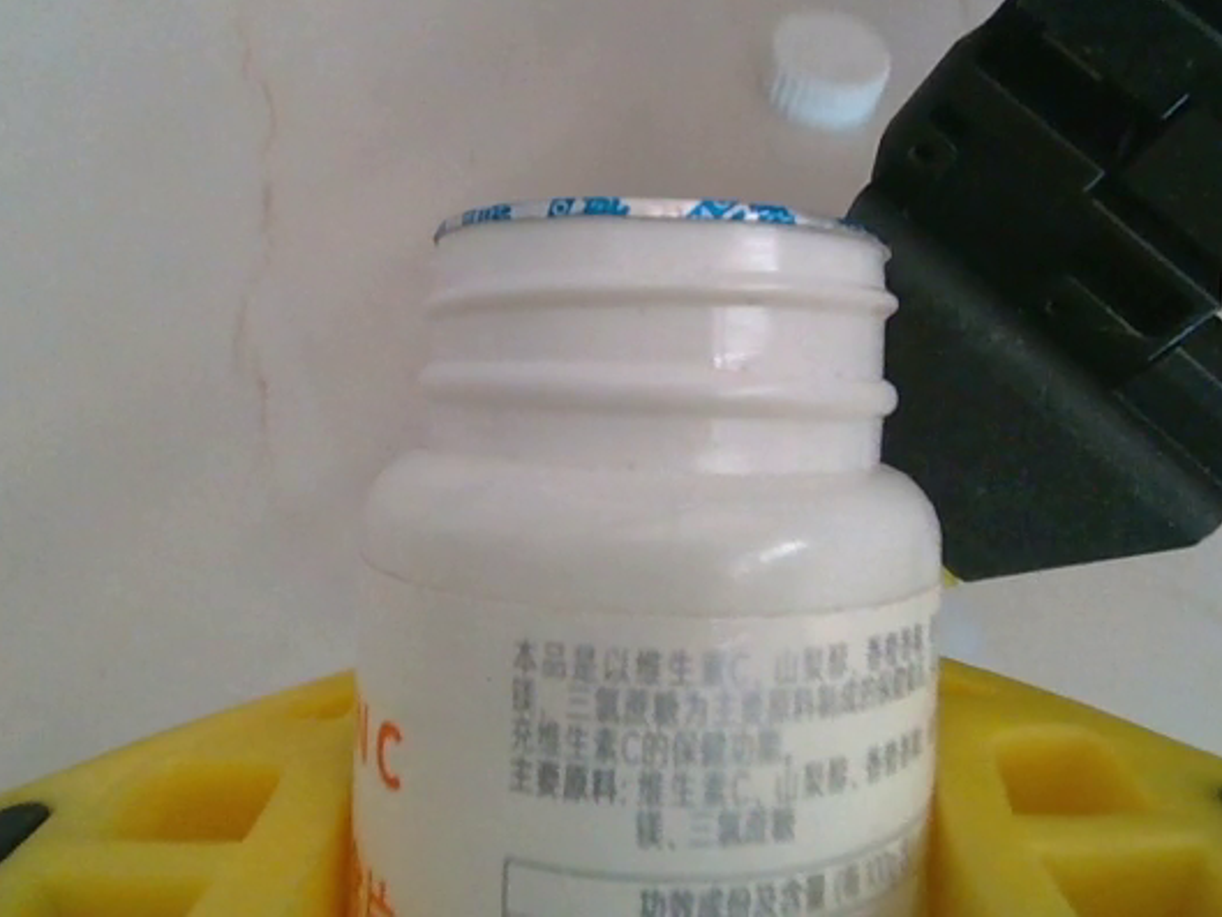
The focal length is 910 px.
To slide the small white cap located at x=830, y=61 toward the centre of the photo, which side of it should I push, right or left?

Right

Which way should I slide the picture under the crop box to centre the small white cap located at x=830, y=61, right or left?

Left

